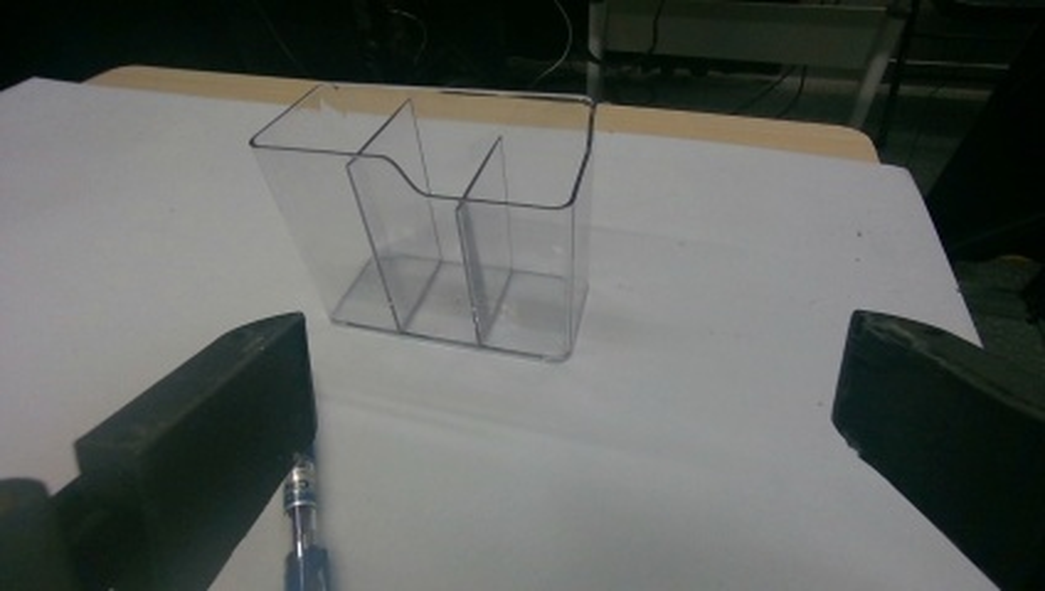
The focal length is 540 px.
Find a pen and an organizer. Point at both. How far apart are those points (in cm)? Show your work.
Pen: at (306, 560), depth: about 18.3 cm
Organizer: at (385, 168), depth: about 19.6 cm
Gap in the image plane: about 14.0 cm
Depth gap = 19.6 - 18.3 = 1.3 cm
Straight-line distance = sqrt(gap in the image plane^2 + depth gap^2) = sqrt(14.0^2 + 1.3^2) = 14.1 cm
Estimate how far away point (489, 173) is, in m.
0.242
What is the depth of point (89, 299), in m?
0.299
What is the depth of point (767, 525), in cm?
19.1
